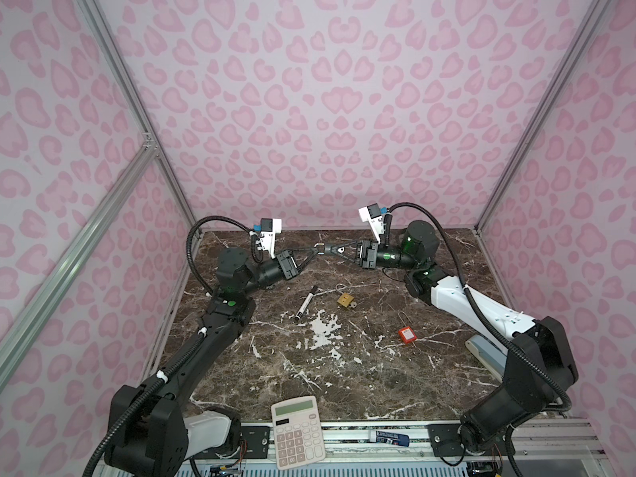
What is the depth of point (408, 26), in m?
0.757
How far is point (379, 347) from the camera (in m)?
0.908
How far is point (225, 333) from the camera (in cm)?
54.5
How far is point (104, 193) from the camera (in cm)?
76.9
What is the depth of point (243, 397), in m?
0.821
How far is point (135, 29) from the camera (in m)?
0.748
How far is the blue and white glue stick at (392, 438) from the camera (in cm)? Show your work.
Edge pixels: (375, 436), (410, 441)
Physical size ~ 8.9 cm
Size in the image = sqrt((410 - 375)**2 + (441 - 436)**2) = 35 px
Focal length ~ 300 px
Distance = focal length * physical size / size in the image = 300 * 8.9 / 35 = 76.3 cm
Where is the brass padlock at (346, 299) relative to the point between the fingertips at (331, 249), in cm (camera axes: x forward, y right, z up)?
30.4, 5.8, -16.4
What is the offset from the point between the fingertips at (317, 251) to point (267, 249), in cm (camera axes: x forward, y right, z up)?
-3.1, -11.3, 0.2
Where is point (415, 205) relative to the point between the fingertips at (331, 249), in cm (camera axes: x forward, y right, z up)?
1.7, 20.2, 10.5
